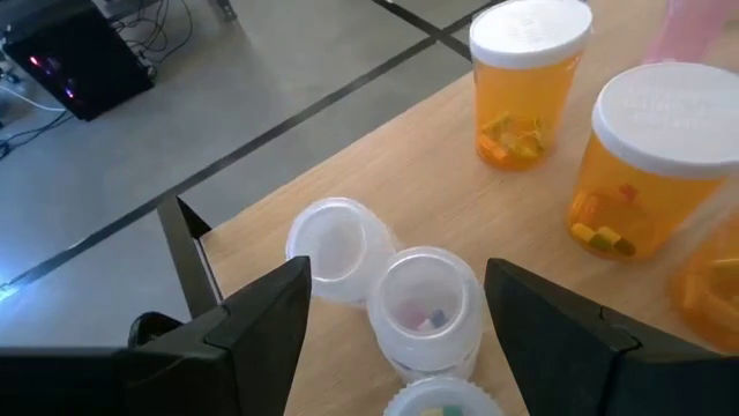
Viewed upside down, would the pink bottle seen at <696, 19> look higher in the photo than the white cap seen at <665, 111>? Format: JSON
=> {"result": "no"}
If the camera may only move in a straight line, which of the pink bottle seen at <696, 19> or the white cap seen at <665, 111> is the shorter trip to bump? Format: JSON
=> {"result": "the white cap"}
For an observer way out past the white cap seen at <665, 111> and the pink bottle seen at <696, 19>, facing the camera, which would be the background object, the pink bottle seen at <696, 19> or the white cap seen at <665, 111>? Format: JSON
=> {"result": "the white cap"}
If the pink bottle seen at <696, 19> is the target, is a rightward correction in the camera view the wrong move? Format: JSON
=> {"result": "no"}
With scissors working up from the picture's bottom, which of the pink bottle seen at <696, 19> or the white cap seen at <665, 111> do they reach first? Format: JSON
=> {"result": "the white cap"}
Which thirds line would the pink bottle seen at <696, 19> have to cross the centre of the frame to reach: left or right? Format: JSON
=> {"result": "left"}
